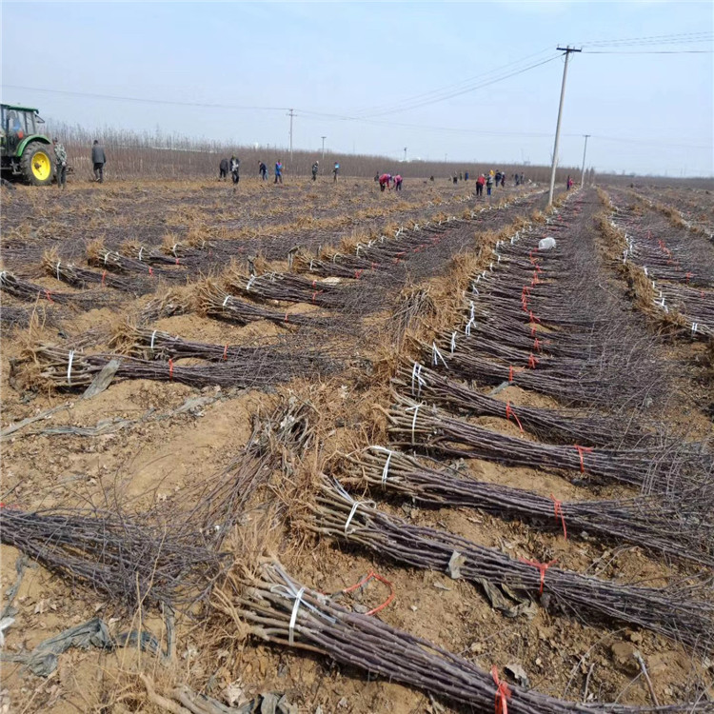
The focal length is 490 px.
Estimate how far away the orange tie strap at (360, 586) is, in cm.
287.3
